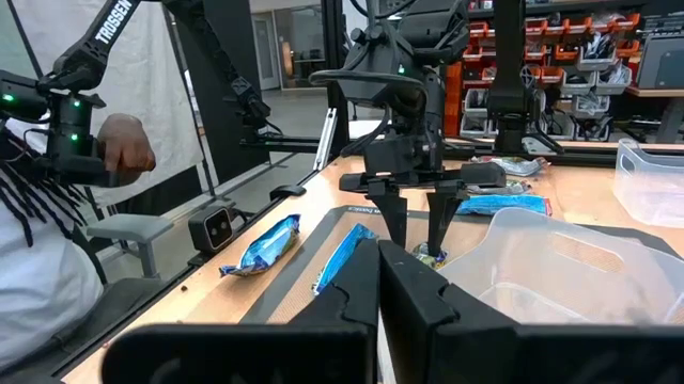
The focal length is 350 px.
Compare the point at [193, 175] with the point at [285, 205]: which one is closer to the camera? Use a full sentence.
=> Of the point at [193, 175] and the point at [285, 205], the shallower in depth is the point at [285, 205].
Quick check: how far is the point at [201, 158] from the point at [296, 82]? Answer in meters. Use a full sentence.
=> The point at [296, 82] lies at a distance from the point at [201, 158] of about 2.4 m.
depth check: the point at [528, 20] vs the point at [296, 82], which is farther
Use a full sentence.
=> Checking the point at [528, 20] against the point at [296, 82], the farther from the camera turns out to be the point at [296, 82].
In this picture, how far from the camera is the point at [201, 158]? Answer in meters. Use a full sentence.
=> In this image, the depth of the point at [201, 158] is roughly 2.8 m.
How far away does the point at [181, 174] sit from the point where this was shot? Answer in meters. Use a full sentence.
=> From the lens, the point at [181, 174] is about 2.7 m away.
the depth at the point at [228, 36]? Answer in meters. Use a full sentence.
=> In this image, the depth of the point at [228, 36] is roughly 3.0 m.
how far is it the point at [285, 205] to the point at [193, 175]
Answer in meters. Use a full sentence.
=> Between the point at [285, 205] and the point at [193, 175], the distance is 2.5 m.
